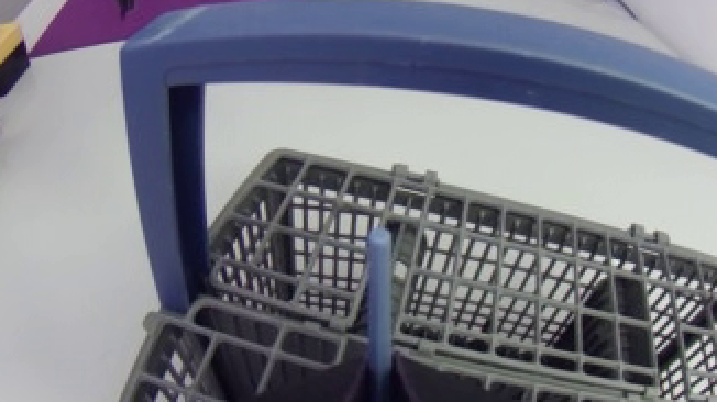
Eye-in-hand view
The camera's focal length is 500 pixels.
### Is the thin blue utensil at (379, 295) set back farther from the camera than point (278, 163)? (Y/N)
N.

### Is point (56, 343) set back farther from the camera than point (379, 102)? (Y/N)
N.

### Is point (201, 271) set back farther from the camera than point (108, 119)? (Y/N)
N.

### Estimate the camera's range to point (84, 135). (in millimeters)
It's roughly 390 mm from the lens.

### need distance point (108, 119) to the thin blue utensil at (379, 295)
(in millimeters)
They're about 396 mm apart.

